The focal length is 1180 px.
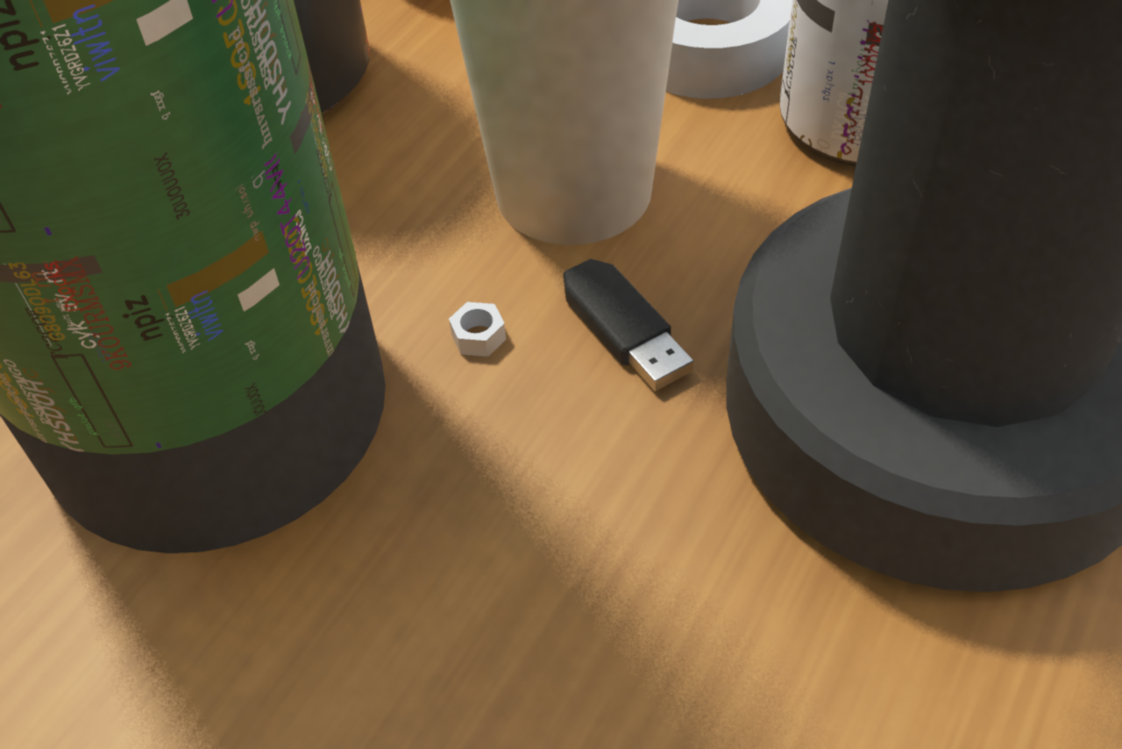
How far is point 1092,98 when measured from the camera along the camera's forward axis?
184mm

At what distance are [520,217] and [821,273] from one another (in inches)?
3.74

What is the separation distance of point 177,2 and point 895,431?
16.0cm

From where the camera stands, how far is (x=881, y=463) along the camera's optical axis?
0.24m

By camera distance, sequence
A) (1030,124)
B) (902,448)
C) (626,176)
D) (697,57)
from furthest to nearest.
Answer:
(697,57) → (626,176) → (902,448) → (1030,124)

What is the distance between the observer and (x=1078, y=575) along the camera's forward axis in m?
0.26

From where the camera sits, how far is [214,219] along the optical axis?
21.2 centimetres

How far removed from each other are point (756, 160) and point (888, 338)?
0.417 feet

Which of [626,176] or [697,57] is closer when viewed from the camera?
[626,176]

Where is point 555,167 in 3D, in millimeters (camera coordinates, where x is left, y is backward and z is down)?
(2, -312, -54)

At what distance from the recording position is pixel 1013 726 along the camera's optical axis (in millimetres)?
242

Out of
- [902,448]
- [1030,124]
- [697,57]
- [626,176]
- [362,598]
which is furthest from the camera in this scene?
[697,57]

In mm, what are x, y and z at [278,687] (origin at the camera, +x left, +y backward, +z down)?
(61, -255, 67)

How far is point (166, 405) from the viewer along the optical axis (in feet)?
0.78

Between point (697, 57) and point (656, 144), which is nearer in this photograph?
point (656, 144)

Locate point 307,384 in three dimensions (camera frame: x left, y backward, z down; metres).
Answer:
(0.055, -0.257, 0.002)

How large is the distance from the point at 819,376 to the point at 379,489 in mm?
108

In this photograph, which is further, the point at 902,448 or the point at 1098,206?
the point at 902,448

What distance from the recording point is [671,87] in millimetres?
377

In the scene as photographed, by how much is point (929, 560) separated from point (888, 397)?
0.117 ft

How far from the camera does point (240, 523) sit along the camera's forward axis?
0.894ft

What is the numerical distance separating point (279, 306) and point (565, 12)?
0.314 ft

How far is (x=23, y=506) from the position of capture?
287mm
